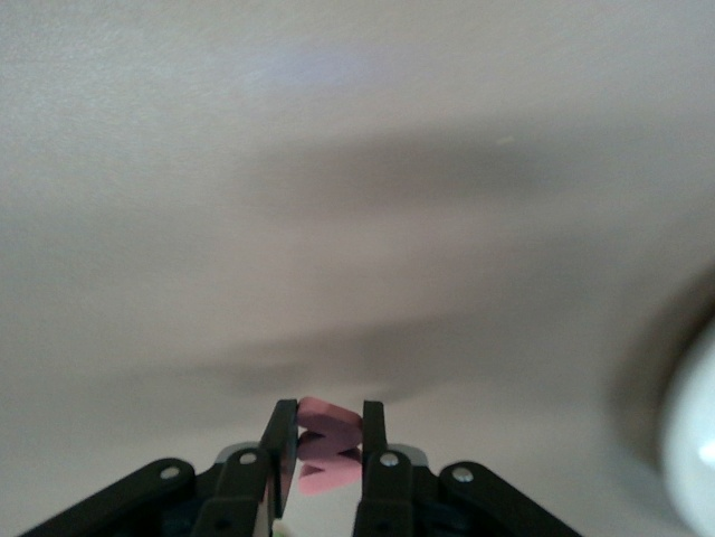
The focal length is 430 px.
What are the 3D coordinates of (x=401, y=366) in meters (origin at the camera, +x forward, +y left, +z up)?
(0.212, -0.020, -0.047)

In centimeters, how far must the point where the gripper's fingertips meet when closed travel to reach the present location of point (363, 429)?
3.1

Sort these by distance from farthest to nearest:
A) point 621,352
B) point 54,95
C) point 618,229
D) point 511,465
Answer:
point 511,465, point 621,352, point 618,229, point 54,95

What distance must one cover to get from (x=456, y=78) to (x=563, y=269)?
9.9 centimetres

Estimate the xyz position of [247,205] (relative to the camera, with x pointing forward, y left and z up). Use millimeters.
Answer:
(184, 48, 28)

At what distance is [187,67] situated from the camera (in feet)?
0.55

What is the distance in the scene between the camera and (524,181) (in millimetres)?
186

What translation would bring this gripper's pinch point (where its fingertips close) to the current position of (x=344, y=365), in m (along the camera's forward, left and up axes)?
(0.047, -0.003, 0.014)

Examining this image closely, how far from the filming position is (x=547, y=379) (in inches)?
8.62

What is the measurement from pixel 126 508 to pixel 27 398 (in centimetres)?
15.6

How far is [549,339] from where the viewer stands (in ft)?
0.69

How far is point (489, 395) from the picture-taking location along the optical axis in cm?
22.0

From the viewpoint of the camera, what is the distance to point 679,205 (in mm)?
193

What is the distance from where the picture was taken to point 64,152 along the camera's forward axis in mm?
174

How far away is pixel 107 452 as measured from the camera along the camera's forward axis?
0.22m

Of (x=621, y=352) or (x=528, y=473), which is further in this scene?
(x=528, y=473)

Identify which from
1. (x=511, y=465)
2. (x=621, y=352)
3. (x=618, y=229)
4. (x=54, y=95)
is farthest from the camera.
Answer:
(x=511, y=465)

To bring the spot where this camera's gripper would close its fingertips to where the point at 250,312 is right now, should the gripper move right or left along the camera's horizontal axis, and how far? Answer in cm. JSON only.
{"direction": "left", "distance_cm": 4.0}

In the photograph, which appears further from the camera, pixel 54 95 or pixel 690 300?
pixel 690 300

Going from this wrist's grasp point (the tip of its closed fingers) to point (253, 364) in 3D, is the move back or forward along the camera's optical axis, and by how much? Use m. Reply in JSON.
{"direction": "forward", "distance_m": 0.044}

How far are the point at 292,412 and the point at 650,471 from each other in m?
0.22

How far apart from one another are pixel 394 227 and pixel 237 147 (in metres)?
0.07

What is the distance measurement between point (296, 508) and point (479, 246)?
174mm

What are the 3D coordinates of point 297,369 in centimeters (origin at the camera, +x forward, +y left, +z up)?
(21.0, 3.0, -4.8)

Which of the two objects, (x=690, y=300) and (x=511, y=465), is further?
(x=511, y=465)

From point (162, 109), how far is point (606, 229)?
0.20 meters

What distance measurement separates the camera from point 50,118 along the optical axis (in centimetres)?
17.0
